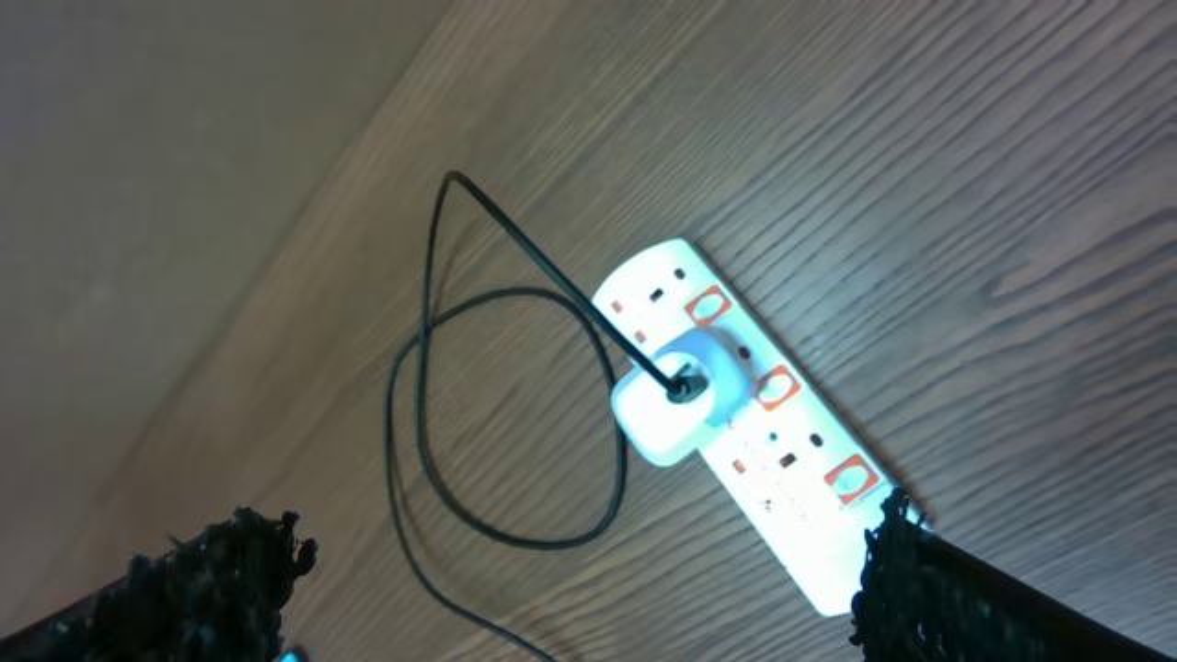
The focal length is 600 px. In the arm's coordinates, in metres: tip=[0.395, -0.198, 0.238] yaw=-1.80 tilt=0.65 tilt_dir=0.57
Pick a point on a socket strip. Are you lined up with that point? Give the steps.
Socket strip: at (782, 451)
Going straight down, the gripper lands at: (804, 403)
Offset right in the picture ≈ -0.011 m
Offset up in the picture ≈ -0.024 m
Picture right, in the arm's axes = (cos(yaw), sin(yaw)) = (cos(-1.80), sin(-1.80)) = (-0.227, -0.974)
Picture up, in the arm's axes = (-sin(yaw), cos(yaw)) = (0.974, -0.227)
Move = offset right × picture right + offset up × picture up = -0.011 × (-0.227, -0.974) + (-0.024) × (0.974, -0.227) = (-0.021, 0.016) m
New position = tip + move = (0.395, -0.198) + (-0.021, 0.016) = (0.374, -0.182) m
Distance to move = √((-0.021)² + 0.016²) = 0.026 m
Lined up (within 0.02 m)? 0.026 ≥ 0.02, so no
